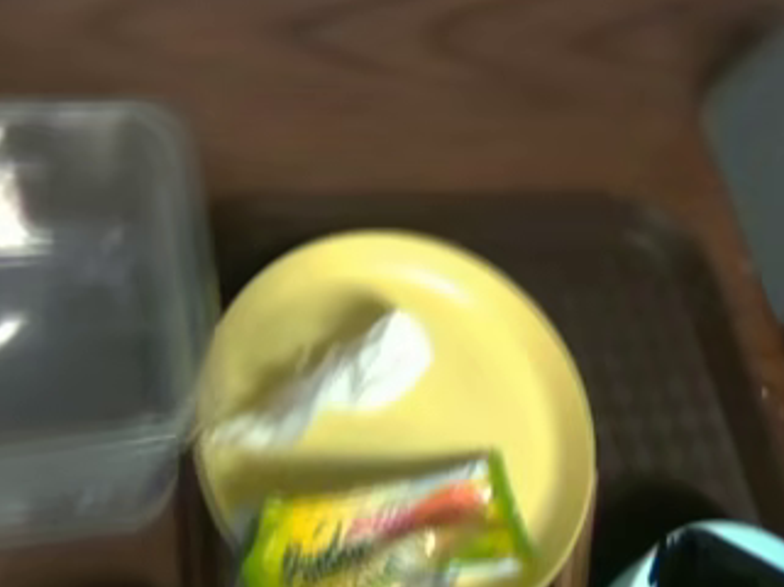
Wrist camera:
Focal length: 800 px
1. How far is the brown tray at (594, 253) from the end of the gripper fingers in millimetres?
Estimated at 389 mm.
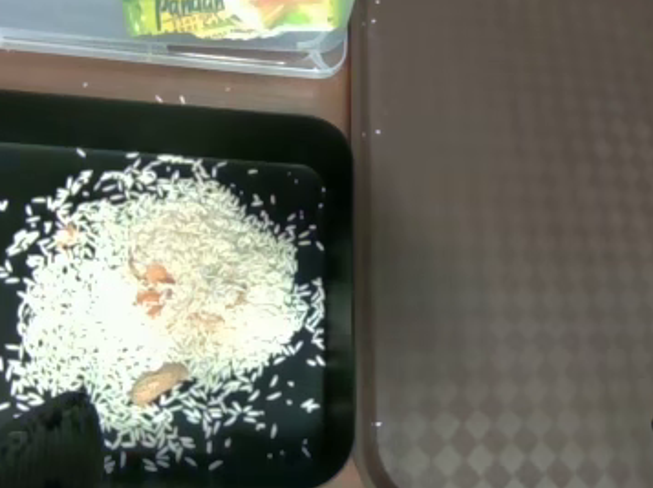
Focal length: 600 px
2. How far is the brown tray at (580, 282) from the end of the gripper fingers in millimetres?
Estimated at 296 mm.
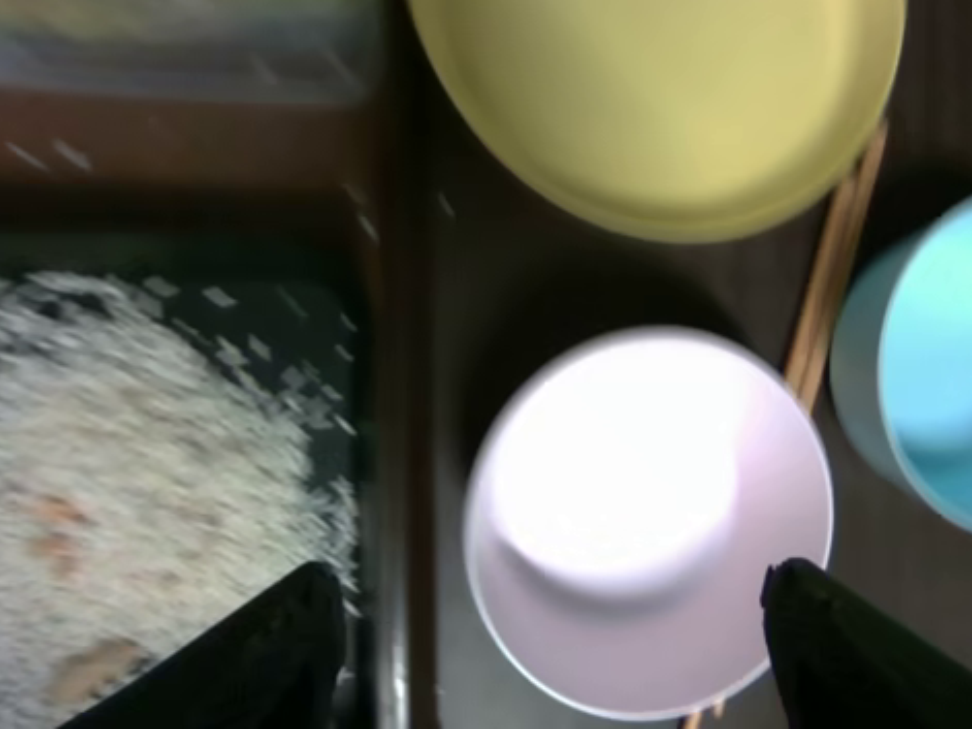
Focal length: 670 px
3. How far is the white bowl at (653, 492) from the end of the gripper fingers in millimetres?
Estimated at 164 mm.
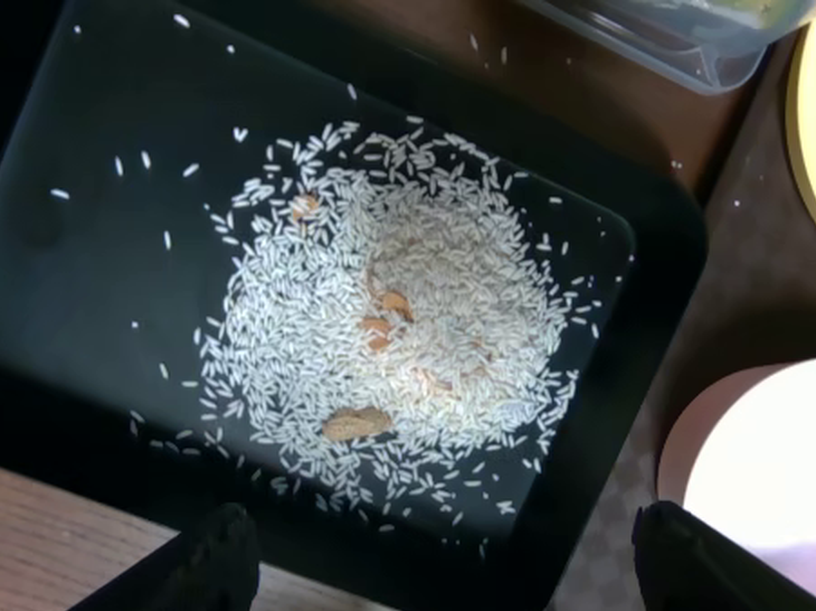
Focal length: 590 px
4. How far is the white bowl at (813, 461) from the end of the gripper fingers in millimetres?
Estimated at 249 mm.
